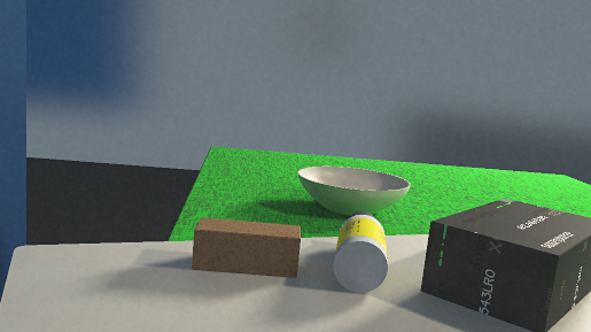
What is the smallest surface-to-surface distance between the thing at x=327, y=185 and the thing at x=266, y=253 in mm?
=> 153
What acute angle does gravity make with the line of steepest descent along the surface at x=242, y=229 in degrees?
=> 88
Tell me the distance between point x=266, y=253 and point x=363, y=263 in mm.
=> 79
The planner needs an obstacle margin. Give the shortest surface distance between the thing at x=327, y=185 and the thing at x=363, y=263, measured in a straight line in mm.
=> 81
